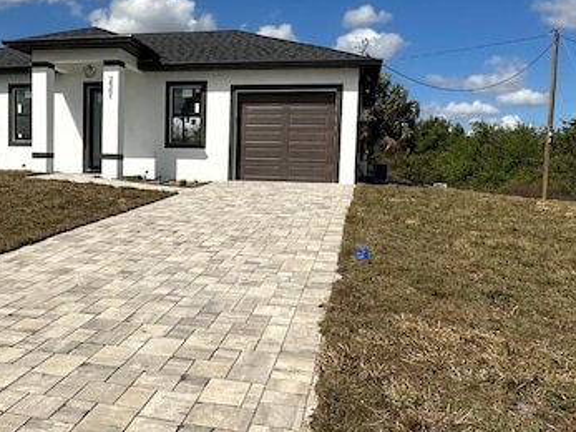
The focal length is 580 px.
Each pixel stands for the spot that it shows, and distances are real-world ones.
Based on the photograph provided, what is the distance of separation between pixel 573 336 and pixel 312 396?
228 cm

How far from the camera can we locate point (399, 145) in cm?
3490

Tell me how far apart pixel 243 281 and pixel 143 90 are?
10.5m

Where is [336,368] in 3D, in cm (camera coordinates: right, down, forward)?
(28, 92, 359)

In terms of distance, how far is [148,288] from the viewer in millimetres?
5316

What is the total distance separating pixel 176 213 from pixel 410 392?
6859 millimetres

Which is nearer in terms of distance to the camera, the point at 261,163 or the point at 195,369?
the point at 195,369

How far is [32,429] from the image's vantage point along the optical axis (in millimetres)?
2661

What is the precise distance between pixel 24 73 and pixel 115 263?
11.3m

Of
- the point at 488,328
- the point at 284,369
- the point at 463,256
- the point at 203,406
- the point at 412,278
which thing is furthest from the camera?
the point at 463,256

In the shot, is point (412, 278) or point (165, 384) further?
point (412, 278)

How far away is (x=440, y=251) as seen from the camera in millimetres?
7359

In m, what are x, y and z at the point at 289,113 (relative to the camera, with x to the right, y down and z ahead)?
(0.00, -2.56, 14.61)

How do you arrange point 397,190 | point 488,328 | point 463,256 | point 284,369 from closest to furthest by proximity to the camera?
point 284,369
point 488,328
point 463,256
point 397,190

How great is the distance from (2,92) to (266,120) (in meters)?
7.57

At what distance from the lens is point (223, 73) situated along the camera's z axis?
575 inches

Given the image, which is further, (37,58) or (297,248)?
(37,58)

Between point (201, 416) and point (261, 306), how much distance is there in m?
2.04

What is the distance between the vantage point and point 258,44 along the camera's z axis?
16.2 meters

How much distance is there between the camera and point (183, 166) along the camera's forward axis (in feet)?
48.9

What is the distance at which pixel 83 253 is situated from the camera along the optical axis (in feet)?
21.7

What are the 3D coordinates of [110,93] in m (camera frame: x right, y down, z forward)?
(-4.33, -2.98, 13.62)

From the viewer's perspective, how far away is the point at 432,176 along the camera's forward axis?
133 feet
